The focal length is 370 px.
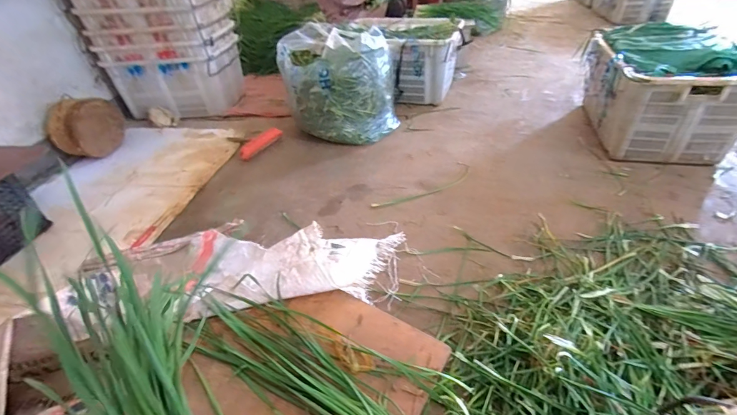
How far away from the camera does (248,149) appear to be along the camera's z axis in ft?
5.922

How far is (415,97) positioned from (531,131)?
665 mm

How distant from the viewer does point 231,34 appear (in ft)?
7.648

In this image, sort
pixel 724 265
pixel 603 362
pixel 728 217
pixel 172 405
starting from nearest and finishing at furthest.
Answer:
1. pixel 172 405
2. pixel 603 362
3. pixel 724 265
4. pixel 728 217

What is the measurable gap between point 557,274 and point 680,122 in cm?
84.1

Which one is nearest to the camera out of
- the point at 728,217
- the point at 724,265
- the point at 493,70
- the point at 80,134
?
the point at 724,265

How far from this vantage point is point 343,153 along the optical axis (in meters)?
1.776

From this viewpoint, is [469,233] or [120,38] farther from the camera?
[120,38]

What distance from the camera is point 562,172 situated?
148.4 centimetres

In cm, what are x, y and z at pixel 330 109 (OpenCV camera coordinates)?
(-17.6, -45.8, 170.6)

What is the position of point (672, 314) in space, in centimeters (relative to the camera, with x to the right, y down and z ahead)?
(76.5, 26.8, 92.0)

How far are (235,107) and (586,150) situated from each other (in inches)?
79.66

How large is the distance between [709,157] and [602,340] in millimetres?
1042

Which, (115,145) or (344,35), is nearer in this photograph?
(344,35)

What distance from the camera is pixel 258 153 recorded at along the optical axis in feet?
5.926

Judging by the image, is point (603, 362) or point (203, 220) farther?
point (203, 220)

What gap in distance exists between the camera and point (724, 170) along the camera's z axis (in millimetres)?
1400

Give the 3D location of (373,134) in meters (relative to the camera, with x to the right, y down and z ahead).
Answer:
(0.023, -0.359, 1.791)

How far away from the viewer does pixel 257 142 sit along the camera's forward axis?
1840mm

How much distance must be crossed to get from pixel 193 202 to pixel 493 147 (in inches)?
53.14

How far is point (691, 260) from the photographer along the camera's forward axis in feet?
3.548

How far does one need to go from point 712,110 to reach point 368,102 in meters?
1.297

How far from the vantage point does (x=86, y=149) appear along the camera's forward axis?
1981mm
